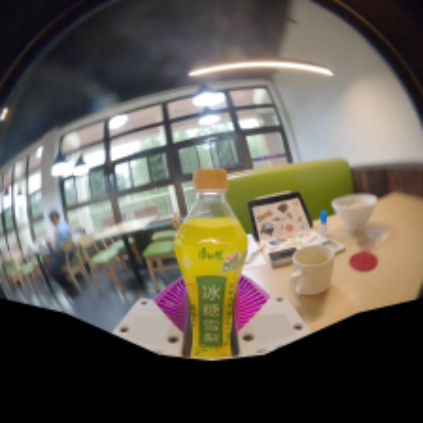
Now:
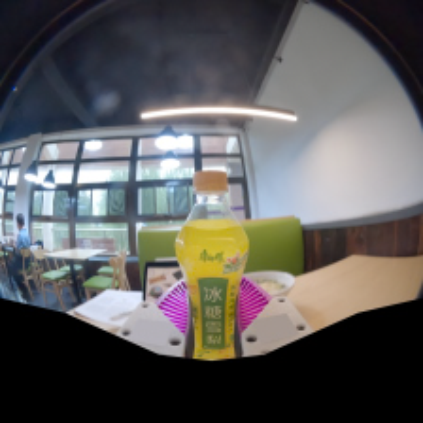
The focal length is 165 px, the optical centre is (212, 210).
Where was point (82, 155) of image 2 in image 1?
[109, 133]
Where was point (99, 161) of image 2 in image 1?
[130, 133]
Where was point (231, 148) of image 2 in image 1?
[261, 99]
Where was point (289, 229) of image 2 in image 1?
[341, 169]
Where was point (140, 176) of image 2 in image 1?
[177, 138]
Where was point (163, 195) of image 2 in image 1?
[205, 151]
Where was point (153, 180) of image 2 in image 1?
[192, 138]
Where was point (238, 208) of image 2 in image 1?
[280, 155]
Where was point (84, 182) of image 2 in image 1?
[118, 157]
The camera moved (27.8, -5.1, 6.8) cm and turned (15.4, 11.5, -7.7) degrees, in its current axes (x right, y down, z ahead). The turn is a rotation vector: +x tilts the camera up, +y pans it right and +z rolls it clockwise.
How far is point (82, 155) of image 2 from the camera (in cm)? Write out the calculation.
Same point in image 1: (109, 133)
Lens distortion: too large to triangulate
Depth ≈ 252.5 cm
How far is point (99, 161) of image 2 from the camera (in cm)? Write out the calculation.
Same point in image 1: (130, 133)
Lens distortion: too large to triangulate
Depth ≈ 266.8 cm
